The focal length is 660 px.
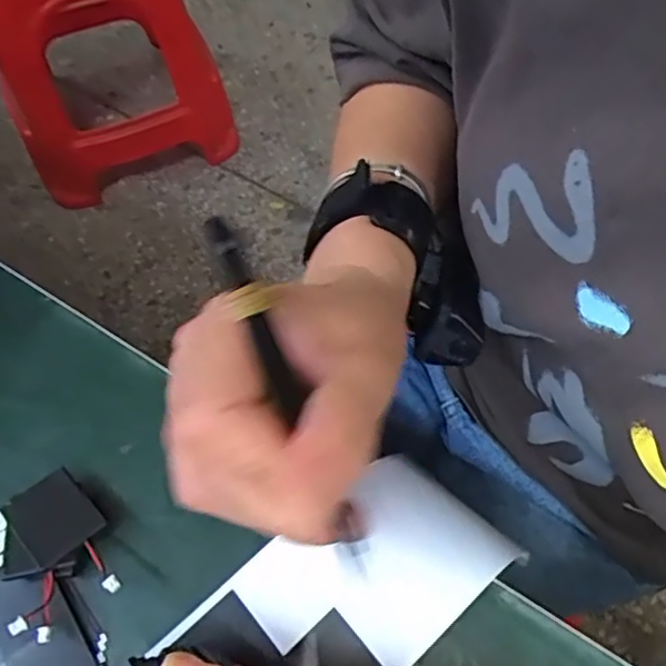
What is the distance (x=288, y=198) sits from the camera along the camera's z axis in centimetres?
122.7

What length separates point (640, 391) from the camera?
250 millimetres

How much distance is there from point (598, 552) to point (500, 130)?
0.963ft

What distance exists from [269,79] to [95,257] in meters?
0.530

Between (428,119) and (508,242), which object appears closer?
(508,242)

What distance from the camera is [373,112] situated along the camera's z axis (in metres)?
0.348

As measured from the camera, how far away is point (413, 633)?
9.37 inches

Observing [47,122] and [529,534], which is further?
[47,122]

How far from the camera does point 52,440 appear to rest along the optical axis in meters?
0.278

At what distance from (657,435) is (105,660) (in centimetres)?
22.4

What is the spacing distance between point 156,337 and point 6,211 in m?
0.382

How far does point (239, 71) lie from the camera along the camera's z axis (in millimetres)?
1389

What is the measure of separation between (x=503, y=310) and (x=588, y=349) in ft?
0.149

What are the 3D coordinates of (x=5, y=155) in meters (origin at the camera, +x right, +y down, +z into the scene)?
(-0.625, -0.343, 1.310)

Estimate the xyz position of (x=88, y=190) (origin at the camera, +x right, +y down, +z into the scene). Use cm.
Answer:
(-43.9, -25.9, 122.5)

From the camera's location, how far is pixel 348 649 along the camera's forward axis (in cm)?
24.0

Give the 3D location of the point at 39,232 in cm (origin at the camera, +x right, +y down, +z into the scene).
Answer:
(-51.1, -17.7, 119.7)

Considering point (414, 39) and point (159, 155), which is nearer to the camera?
point (414, 39)

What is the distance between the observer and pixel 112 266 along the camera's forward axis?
3.854ft

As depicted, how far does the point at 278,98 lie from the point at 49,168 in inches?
18.39

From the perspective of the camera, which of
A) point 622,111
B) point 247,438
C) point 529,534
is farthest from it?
point 529,534

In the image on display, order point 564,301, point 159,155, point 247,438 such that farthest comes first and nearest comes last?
1. point 159,155
2. point 564,301
3. point 247,438

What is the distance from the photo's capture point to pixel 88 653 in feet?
0.798
